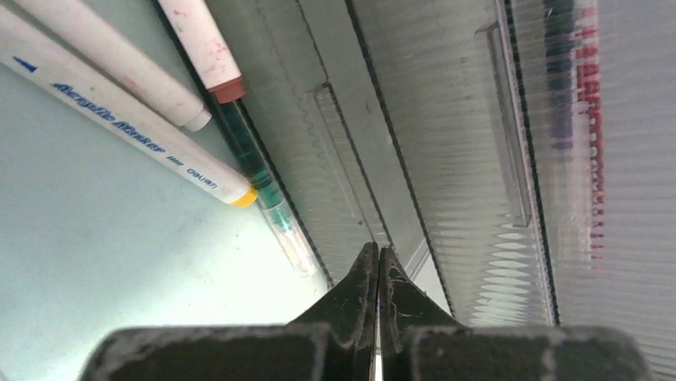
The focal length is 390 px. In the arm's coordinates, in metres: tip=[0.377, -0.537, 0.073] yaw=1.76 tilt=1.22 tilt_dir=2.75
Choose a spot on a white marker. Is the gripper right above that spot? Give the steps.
White marker: pixel (35, 56)
Where the gripper would land: (285, 249)
Offset right in the image ≈ -0.091 m
Offset up in the image ≈ 0.057 m
Image right, in the arm's axes = (cos(yaw), sin(yaw)) = (cos(1.76), sin(1.76)) = (-0.188, 0.982)
Image up, in the arm's axes = (-sin(yaw), cos(yaw)) = (-0.982, -0.188)
Move = offset right × image right + offset up × image up = -0.091 × (-0.188, 0.982) + 0.057 × (-0.982, -0.188) = (-0.039, -0.100) m
Goal = tip + move = (0.377, -0.537) + (-0.039, -0.100) = (0.338, -0.637) m
Distance to move = √((-0.039)² + (-0.100)²) = 0.107 m
Lined up (within 0.02 m)? 0.107 ≥ 0.02, so no
